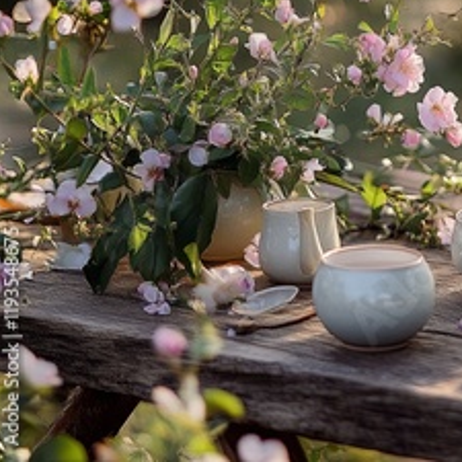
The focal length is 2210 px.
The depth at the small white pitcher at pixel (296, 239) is 164 cm.
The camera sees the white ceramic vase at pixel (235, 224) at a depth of 171 cm.
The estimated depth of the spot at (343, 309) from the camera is 149 cm.
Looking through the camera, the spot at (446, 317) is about 159 cm away.
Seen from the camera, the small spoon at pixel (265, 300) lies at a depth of 161 cm.
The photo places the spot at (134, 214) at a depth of 162 cm.
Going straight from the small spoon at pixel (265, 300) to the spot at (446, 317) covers 13 cm.
